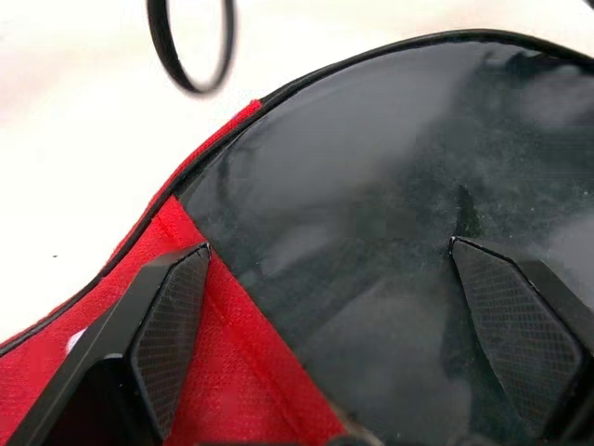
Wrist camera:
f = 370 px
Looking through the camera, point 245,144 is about 124 millimetres away.
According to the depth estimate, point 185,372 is 79 millimetres from the camera.
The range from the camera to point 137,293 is 71 millimetres.
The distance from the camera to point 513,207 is 110 millimetres.
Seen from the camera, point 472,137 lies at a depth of 122 millimetres.
